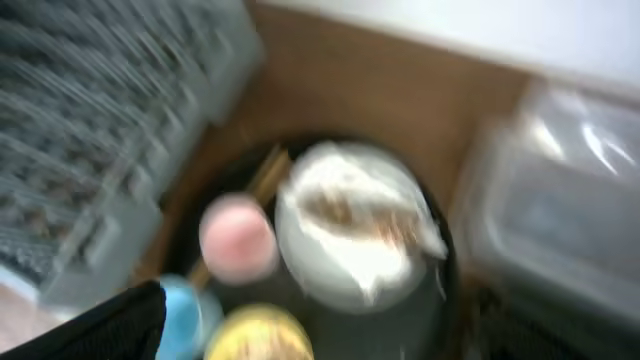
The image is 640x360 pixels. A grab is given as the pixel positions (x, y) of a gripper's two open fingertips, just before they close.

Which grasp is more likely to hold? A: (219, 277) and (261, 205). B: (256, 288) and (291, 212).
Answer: A

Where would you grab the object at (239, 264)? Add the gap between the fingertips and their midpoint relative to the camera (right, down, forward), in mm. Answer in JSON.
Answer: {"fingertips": [[226, 281], [263, 206]], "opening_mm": 90, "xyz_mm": [-79, 71, 360]}

